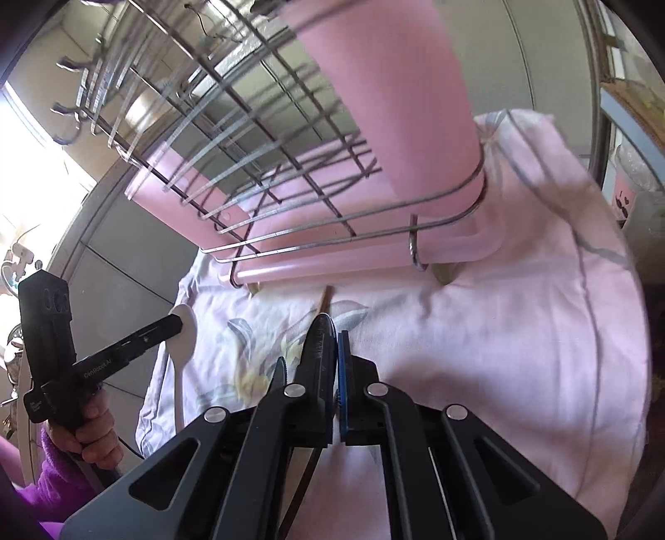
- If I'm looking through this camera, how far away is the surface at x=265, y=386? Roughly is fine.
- about 7in
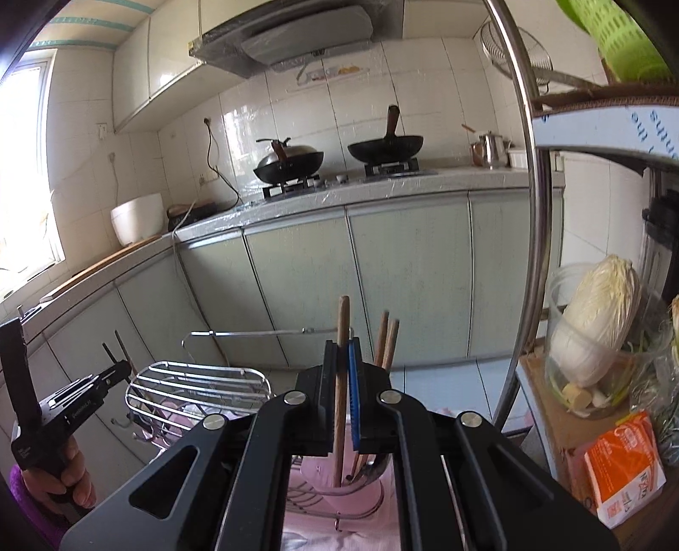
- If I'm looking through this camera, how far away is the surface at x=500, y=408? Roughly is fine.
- about 18in
